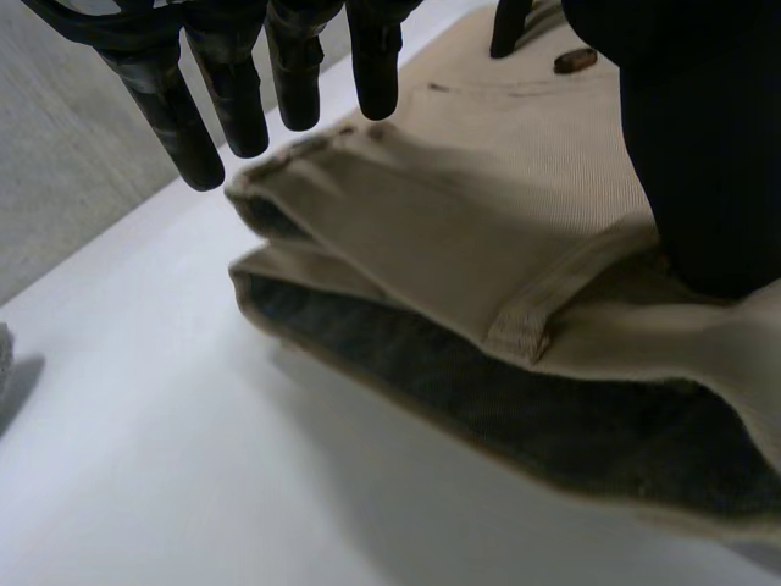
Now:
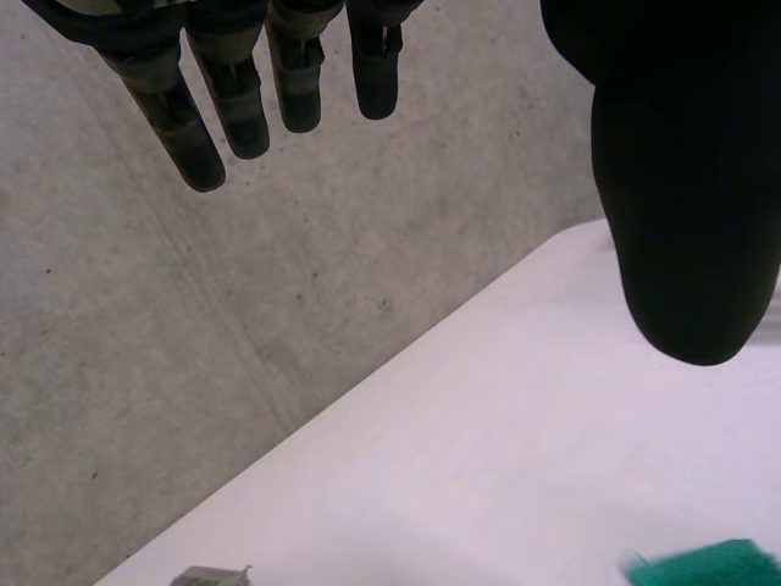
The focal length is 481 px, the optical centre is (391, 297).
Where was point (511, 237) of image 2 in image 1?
out of view
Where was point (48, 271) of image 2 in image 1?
out of view
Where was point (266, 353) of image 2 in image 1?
[85, 109]
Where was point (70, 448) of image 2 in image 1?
out of view
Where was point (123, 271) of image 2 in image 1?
out of view
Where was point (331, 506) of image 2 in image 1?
[144, 266]
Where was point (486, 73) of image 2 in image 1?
out of view
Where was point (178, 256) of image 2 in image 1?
out of view
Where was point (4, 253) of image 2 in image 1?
out of view
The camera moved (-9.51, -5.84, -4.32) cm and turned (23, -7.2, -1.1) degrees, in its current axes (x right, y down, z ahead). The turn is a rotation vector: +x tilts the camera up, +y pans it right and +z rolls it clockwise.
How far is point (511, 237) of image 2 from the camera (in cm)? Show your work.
Same point in image 1: out of view, so can't triangulate
Estimated depth ~ 88.7 cm
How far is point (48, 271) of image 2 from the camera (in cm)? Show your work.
Same point in image 1: out of view, so can't triangulate
Estimated depth ~ 51.5 cm
